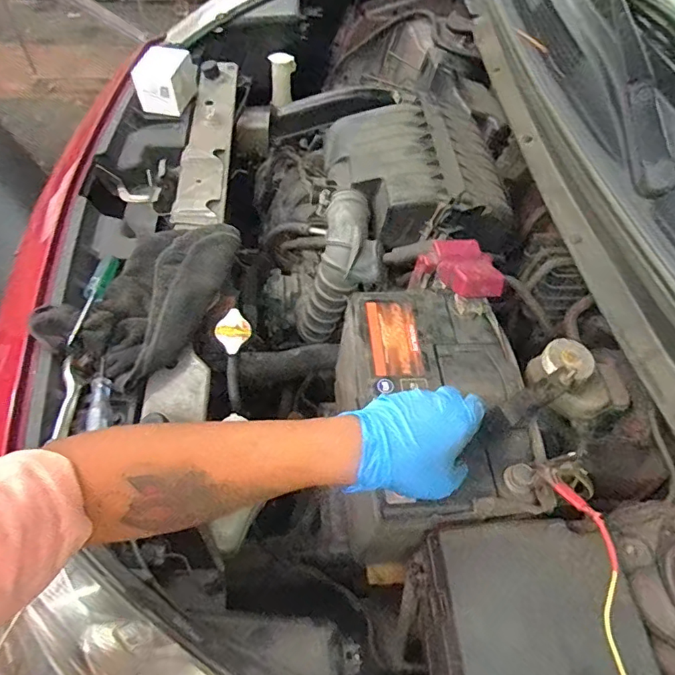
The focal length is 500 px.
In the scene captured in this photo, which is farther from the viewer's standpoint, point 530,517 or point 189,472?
point 530,517

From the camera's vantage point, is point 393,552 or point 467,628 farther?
point 393,552

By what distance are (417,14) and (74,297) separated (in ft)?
3.334

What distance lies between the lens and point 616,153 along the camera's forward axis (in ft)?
1.914

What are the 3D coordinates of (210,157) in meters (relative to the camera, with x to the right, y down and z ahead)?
(-0.203, -0.288, 0.806)

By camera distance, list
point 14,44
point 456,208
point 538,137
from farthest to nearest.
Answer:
1. point 14,44
2. point 538,137
3. point 456,208

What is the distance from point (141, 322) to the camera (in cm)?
58.6

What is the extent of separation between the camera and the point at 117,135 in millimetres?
813

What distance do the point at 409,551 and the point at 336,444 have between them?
8.47 inches

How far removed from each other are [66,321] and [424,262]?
419mm

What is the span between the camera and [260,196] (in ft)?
3.363

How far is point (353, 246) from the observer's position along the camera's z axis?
64.8 centimetres

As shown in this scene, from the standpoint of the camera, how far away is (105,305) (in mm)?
610

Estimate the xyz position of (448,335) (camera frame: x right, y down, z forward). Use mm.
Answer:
(124, -2, 562)

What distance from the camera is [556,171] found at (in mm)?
642

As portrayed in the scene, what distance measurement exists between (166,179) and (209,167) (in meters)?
0.069

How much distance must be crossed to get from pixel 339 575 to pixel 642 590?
14.48 inches

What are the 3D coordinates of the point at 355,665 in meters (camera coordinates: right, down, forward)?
(0.015, 0.267, 0.411)

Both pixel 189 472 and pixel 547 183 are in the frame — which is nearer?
pixel 189 472

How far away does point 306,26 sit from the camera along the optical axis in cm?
112.8

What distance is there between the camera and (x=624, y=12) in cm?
66.2

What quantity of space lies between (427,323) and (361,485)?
24.3 centimetres

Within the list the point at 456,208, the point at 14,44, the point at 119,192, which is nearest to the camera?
the point at 456,208
